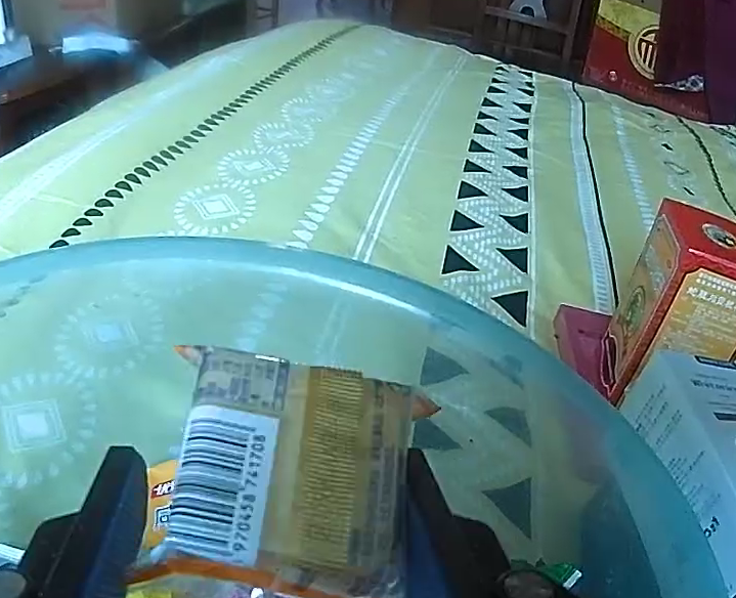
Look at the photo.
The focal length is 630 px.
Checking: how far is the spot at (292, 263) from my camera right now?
About 29.4 cm from the camera.
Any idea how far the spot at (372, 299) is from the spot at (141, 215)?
approx 31.1 cm
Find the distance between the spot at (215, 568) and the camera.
About 8.6 cm.
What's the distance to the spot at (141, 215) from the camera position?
That's 51.9 cm.
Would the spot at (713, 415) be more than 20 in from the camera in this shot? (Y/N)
N
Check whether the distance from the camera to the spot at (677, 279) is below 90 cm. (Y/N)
Y
